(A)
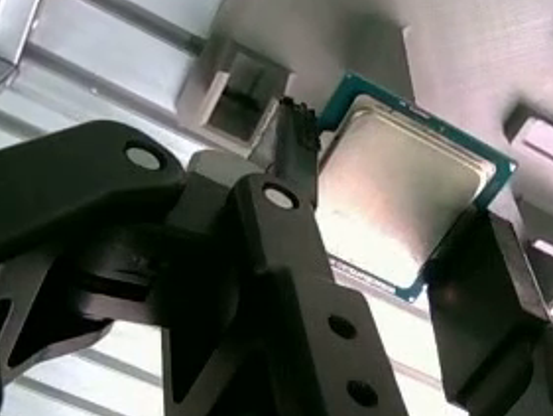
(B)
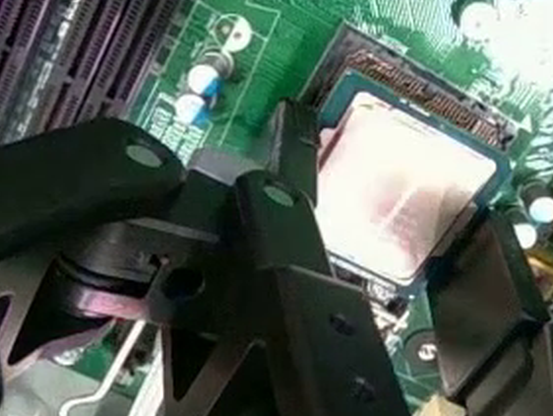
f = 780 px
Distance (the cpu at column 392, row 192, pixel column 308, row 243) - 48 mm
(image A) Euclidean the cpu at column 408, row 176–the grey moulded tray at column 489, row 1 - 221 mm
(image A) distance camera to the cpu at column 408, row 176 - 150 mm
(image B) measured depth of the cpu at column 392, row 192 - 151 mm
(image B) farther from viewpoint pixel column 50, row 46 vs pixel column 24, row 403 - pixel column 24, row 403
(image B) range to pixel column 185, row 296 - 114 mm
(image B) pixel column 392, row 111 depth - 146 mm
